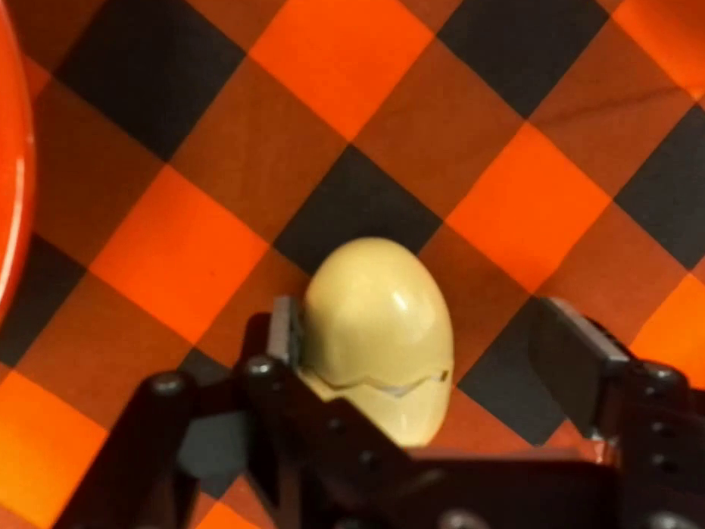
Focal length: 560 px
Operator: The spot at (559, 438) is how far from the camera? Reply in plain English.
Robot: The spot at (559, 438) lies at roughly 20.3 centimeters from the camera.
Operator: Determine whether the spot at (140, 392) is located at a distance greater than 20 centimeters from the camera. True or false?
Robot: False
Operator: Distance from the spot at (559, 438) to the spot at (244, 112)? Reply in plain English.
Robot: The straight-line distance between the spot at (244, 112) and the spot at (559, 438) is 15.5 centimeters.
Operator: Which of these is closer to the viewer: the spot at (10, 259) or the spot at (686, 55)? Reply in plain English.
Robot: When the spot at (10, 259) and the spot at (686, 55) are compared by distance to the camera, the closer is the spot at (10, 259).
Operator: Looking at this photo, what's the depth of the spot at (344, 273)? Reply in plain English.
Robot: From the lens, the spot at (344, 273) is about 15.7 centimeters away.
